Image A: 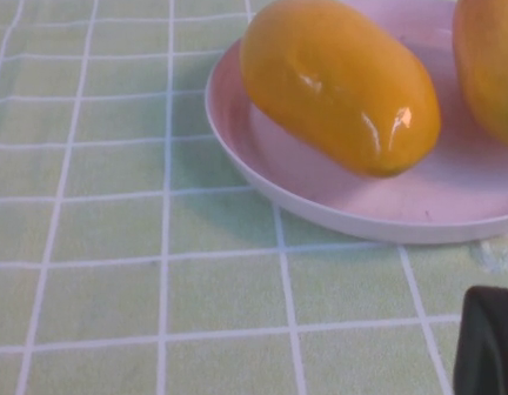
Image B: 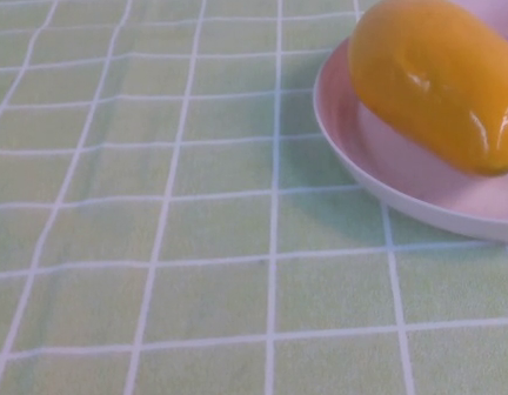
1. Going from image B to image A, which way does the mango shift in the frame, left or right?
left
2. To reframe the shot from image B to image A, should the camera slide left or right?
right
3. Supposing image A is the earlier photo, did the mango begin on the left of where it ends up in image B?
yes
